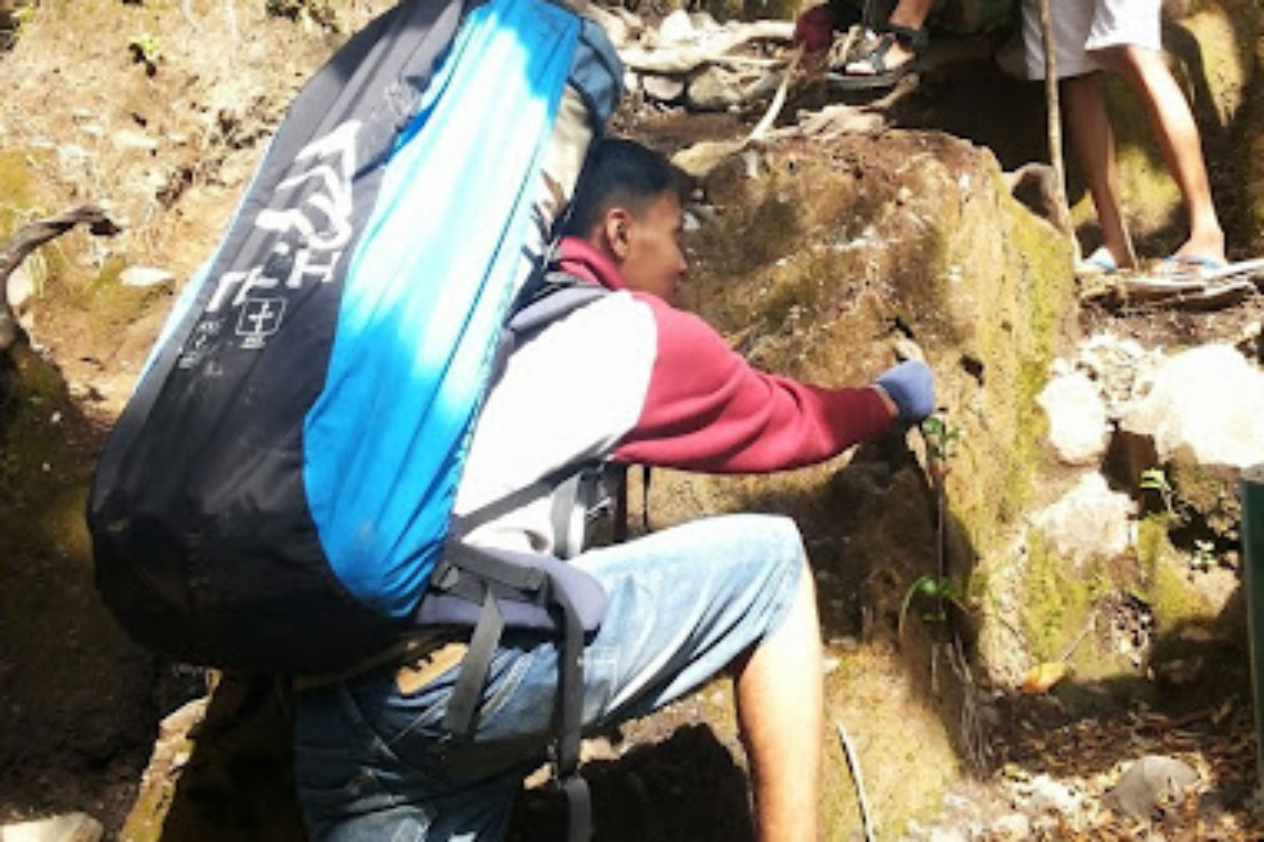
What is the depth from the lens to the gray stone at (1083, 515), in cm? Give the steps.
Opposite edges: (1054, 552), (1126, 495)
True span parallel to the image plane ≈ 23.6 cm
Apparent span = √((1126 - 1054)² + (552 - 495)²) = 92 px
Focal length ≈ 1630 px
Depth = focal length × true span / apparent span = 1630 × 23.6 / 92 = 418.1 cm
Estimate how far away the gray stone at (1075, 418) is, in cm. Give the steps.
Opposite edges: (1067, 367), (1085, 468)
True span parallel to the image plane ≈ 28.1 cm
Apparent span = √((1085 - 1067)² + (468 - 367)²) = 103 px
Depth = focal length × true span / apparent span = 1630 × 28.1 / 103 = 444.7 cm
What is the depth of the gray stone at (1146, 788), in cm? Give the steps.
Opposite edges: (1107, 790), (1197, 789)
True span parallel to the image plane ≈ 19.2 cm
Apparent span = √((1197 - 1107)² + (790 - 789)²) = 90 px
Depth = focal length × true span / apparent span = 1630 × 19.2 / 90 = 347.7 cm
